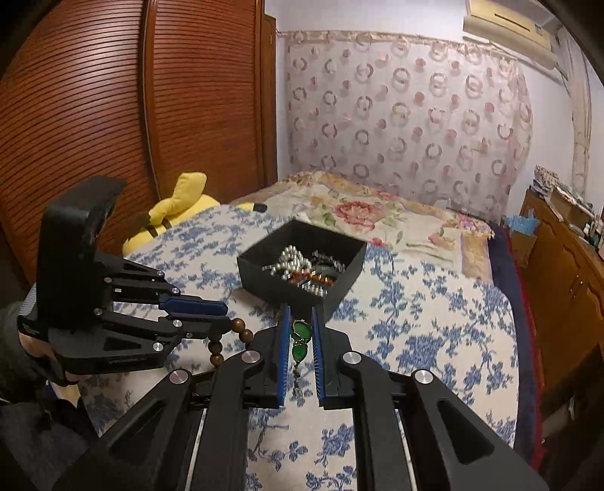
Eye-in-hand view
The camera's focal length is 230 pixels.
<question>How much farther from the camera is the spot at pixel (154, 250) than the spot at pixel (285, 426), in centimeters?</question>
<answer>23.2 cm</answer>
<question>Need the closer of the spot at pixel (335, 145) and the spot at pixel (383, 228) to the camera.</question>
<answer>The spot at pixel (383, 228)</answer>
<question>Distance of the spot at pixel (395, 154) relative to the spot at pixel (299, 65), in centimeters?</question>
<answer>126.6 cm</answer>
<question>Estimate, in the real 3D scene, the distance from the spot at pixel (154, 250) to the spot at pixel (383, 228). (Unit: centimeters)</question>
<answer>93.1 cm</answer>
